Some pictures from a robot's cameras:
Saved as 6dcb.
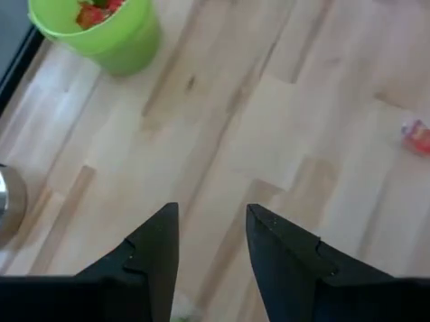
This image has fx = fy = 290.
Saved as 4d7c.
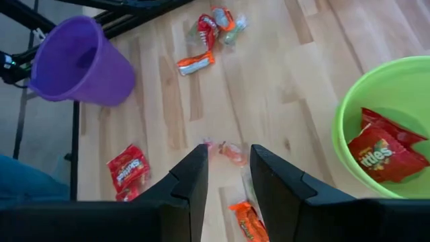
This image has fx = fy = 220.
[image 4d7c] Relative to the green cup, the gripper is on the left.
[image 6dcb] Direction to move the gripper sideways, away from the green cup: right.
